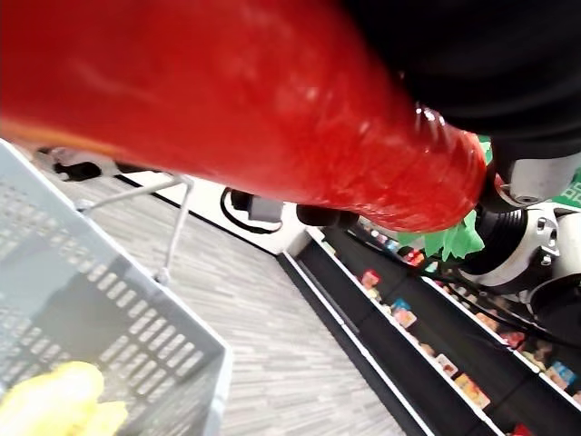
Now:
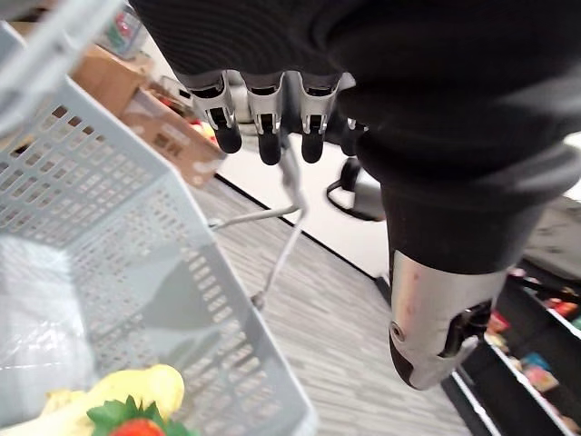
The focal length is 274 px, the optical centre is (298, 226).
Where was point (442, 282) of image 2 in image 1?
moved
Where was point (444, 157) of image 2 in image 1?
moved
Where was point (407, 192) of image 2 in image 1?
moved
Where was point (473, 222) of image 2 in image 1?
moved
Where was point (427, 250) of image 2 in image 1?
moved
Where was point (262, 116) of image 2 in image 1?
moved
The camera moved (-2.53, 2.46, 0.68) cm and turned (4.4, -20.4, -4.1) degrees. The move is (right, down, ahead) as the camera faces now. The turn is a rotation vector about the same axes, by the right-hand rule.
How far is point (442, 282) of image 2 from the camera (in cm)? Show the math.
In image 1: it moved, so can't triangulate
Estimated depth ≈ 10.8 cm
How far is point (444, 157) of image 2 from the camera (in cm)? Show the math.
In image 1: it moved, so can't triangulate
Estimated depth ≈ 7.6 cm
